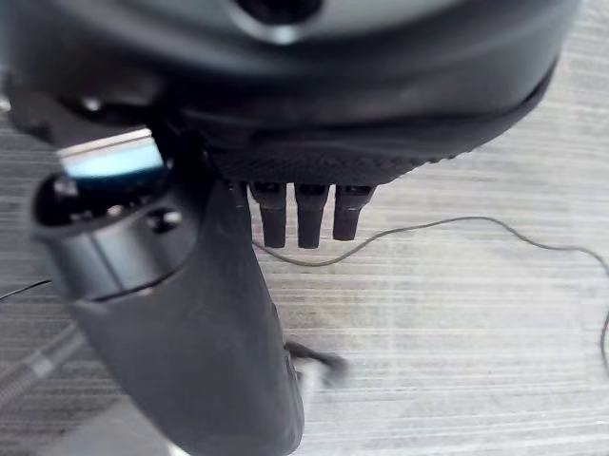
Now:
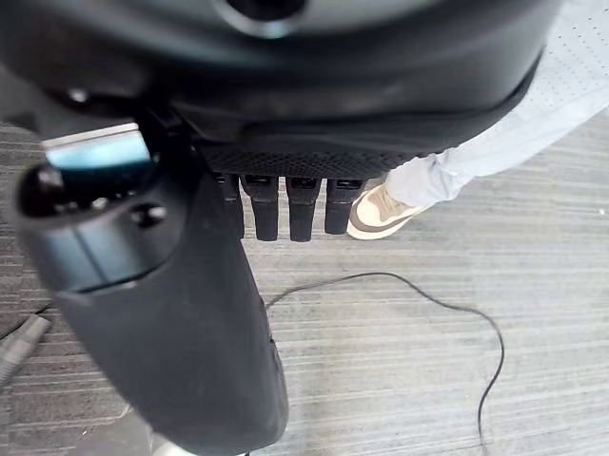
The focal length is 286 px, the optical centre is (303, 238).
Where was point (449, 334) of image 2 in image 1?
[548, 279]
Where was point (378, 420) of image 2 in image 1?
[469, 353]
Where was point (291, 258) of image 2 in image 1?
[384, 196]
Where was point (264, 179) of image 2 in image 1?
on the gripper
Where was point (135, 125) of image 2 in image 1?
moved
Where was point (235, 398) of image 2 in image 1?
on the gripper
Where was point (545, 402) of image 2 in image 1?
out of view
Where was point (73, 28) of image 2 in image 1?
on the gripper
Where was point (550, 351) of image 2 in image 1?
out of view
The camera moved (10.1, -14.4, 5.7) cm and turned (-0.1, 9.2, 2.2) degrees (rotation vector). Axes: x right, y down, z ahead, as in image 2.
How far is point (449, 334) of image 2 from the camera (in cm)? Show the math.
Same point in image 1: (548, 279)
Lens distortion: small
Corrected for the turn = (548, 279) rotated by (0.1, -9.2, -2.2) degrees = (479, 266)
Shift in y = 266 - 334 = -68 px
Pixels from centre = 266 - 238 = 28 px
Depth = (focal length * move down - pixels from centre * move ahead) / shift = (286 * (-14.4) - 28 * 5.7) / (-68) = (-4118.4 - 159.6) / (-68) = -4278 / (-68) = 62.9 cm
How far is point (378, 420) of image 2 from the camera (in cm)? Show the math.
Same point in image 1: (469, 353)
Lens distortion: small
Corrected for the turn = (469, 353) rotated by (0.1, -9.2, -2.2) degrees = (416, 339)
Shift in y = 339 - 420 = -81 px
Pixels from centre = 339 - 238 = 101 px
Depth = (focal length * move down - pixels from centre * move ahead) / shift = (286 * (-14.4) - 101 * 5.7) / (-81) = (-4118.4 - 575.7) / (-81) = -4694.1 / (-81) = 58.0 cm
